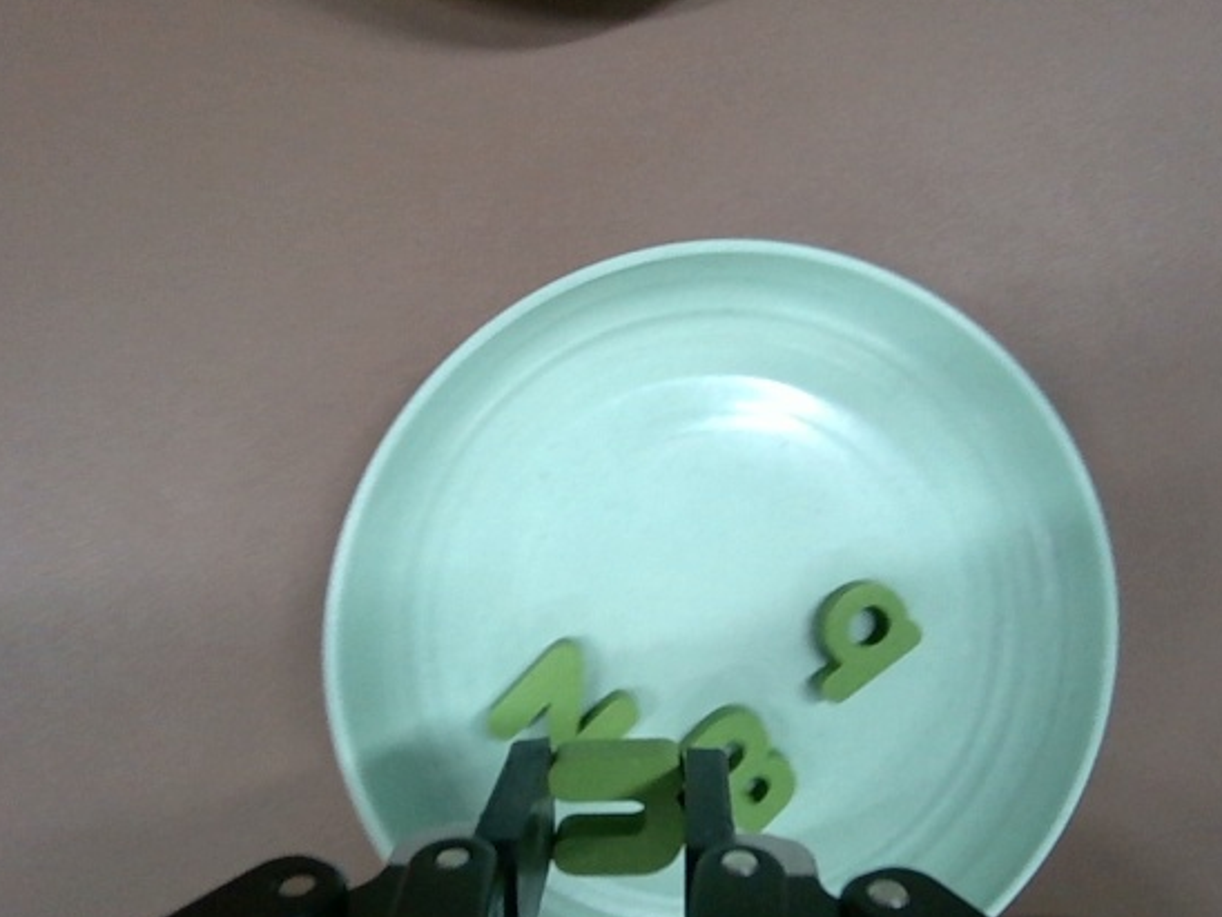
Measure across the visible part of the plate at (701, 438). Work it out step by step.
Actual size ≈ 19.2 cm
Edges: (346, 523), (1116, 600)
Apparent size = √((1116 - 346)² + (600 - 523)²) = 774 px
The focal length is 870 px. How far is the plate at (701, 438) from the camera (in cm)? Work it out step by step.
Distance from the camera = focal length · actual size / apparent size = 870 · 19.2 / 774 = 21.6 cm
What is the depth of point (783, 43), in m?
0.234
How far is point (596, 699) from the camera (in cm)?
23.1
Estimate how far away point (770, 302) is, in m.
0.222
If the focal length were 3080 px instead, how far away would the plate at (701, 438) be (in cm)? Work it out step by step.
Distance from the camera = focal length · actual size / apparent size = 3080 · 19.2 / 774 = 76.4 cm
